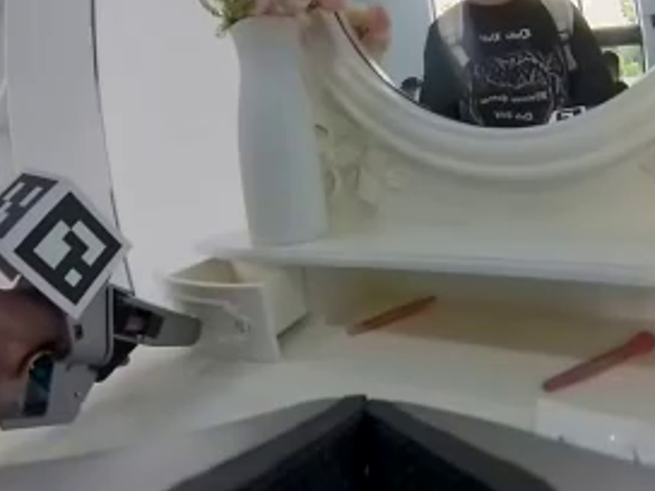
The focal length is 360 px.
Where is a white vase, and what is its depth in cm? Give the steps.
Position in the image: (278, 135)
Endpoints: (240, 136), (313, 125)
Size in the image = sqrt((313 - 240)^2 + (136 - 125)^2) = 74 px
True size: about 7.7 cm
Distance = focal length * true size / size in the image = 360 * 7.7 / 74 = 37.5 cm
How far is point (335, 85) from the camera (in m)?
0.395
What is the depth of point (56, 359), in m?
0.182
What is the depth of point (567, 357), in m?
0.268
